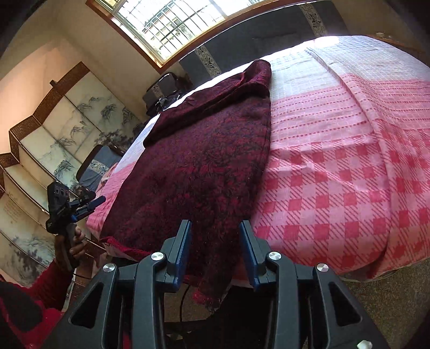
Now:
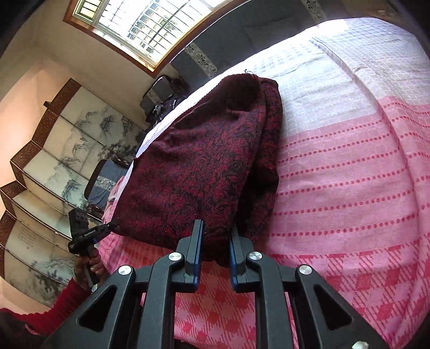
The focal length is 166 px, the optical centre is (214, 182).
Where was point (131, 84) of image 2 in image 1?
[137, 77]
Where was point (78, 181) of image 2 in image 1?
[71, 163]
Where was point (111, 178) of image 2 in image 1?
[105, 163]
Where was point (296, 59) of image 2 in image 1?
[290, 61]
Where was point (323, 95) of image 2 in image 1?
[305, 79]
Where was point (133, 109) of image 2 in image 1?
[135, 101]
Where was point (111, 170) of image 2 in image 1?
[106, 156]
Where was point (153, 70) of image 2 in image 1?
[161, 66]
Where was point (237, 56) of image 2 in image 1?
[242, 63]
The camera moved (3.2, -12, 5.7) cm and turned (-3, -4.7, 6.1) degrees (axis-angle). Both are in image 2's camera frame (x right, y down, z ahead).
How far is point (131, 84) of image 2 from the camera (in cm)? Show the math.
Match in image 1: (137, 77)
Lens distortion: too large to triangulate
Depth by eye ≈ 154.3 cm
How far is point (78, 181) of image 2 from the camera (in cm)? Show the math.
Match in image 1: (71, 163)
Lens distortion: too large to triangulate
Depth by eye ≈ 152.1 cm
